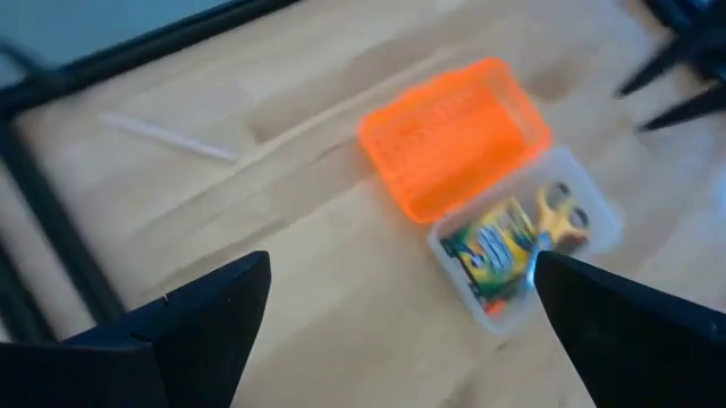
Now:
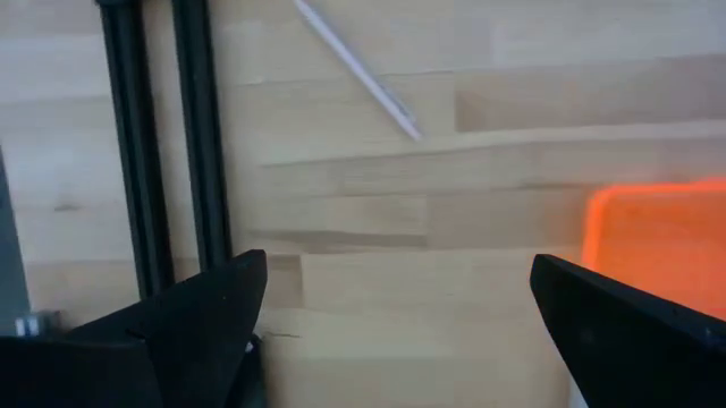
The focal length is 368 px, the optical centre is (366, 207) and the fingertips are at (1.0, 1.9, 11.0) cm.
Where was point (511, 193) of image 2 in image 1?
[315, 163]
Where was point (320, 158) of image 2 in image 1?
[172, 207]
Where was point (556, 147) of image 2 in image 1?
[325, 124]
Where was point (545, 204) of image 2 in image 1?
[340, 159]
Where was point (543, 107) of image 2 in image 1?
[303, 107]
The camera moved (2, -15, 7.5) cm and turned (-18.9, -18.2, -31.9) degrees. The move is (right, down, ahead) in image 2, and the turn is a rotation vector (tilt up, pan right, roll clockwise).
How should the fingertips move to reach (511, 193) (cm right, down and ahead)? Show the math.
Same point in image 1: (315, 163)
Lens distortion: small
Corrected for the turn = (315, 163) rotated by (18.9, 18.2, 31.9) degrees = (501, 44)
Disparity in y = 44 - 193 = -149 px
Pixels from centre = 44 - 207 = -163 px
Depth = (focal length × move down - pixels from centre × move ahead) / disparity = (368 × (-15) - (-163) × 7.5) / (-149) = (-5520 - (-1222.5)) / (-149) = -4297.5 / (-149) = 28.8 cm
Right of the camera = (x - centre x) × depth / focal length = (511 - 366) × 28.8 / 368 = 11.3 cm
Down from the camera = (y - centre y) × depth / focal length = (193 - 207) × 28.8 / 368 = -1.1 cm
From the fingertips = (right, down, depth) - fingertips = (11.3, -1.1, 28.8) - (1.0, 1.9, 11.0) = (10.3, -3.0, 17.8) cm
Between the fingers? no
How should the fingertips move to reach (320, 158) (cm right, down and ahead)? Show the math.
Same point in image 1: (172, 207)
Lens distortion: small
Corrected for the turn = (172, 207) rotated by (18.9, 18.2, 31.9) degrees = (350, 20)
Disparity in y = 20 - 158 = -138 px
Pixels from centre = 20 - 207 = -187 px
Depth = (focal length × move down - pixels from centre × move ahead) / disparity = (368 × (-15) - (-187) × 7.5) / (-138) = (-5520 - (-1402.5)) / (-138) = -4117.5 / (-138) = 29.8 cm
Right of the camera = (x - centre x) × depth / focal length = (320 - 366) × 29.8 / 368 = -3.7 cm
Down from the camera = (y - centre y) × depth / focal length = (158 - 207) × 29.8 / 368 = -4.0 cm
From the fingertips = (right, down, depth) - fingertips = (-3.7, -4.0, 29.8) - (1.0, 1.9, 11.0) = (-4.7, -5.9, 18.8) cm
Between the fingers? no
